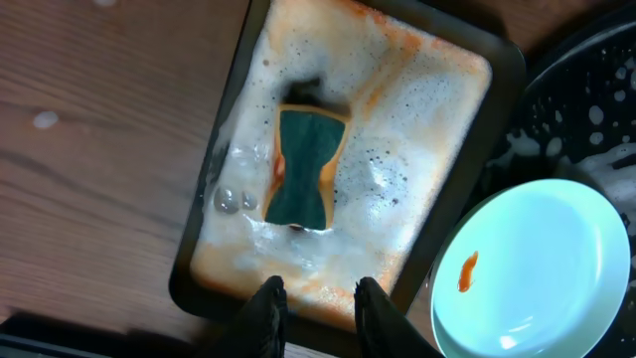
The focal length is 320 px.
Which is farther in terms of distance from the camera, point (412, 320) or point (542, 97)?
point (412, 320)

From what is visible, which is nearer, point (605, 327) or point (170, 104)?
point (170, 104)

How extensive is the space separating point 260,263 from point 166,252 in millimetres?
84

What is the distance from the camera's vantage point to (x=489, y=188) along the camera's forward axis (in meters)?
0.27

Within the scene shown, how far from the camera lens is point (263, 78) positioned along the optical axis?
0.788ft

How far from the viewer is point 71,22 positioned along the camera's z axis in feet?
0.76

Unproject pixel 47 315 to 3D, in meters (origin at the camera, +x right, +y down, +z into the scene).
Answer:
(-0.252, 0.126, 0.295)

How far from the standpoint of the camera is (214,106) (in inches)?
9.88

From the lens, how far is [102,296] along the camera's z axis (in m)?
0.29

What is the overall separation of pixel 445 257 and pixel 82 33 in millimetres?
323

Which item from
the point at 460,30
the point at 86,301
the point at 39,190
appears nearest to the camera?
the point at 460,30

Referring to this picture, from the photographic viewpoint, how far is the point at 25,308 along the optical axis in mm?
292

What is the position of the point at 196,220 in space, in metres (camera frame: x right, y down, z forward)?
(-0.102, 0.034, 0.266)

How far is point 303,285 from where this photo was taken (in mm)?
288

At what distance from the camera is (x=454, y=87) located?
247mm

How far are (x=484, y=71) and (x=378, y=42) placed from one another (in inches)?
3.34

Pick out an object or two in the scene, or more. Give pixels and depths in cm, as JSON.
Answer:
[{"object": "green-yellow sponge", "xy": [302, 170], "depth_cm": 23.7}, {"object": "rectangular rusty-orange tray", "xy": [417, 99], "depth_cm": 24.9}]

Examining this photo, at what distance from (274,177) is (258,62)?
0.09 metres
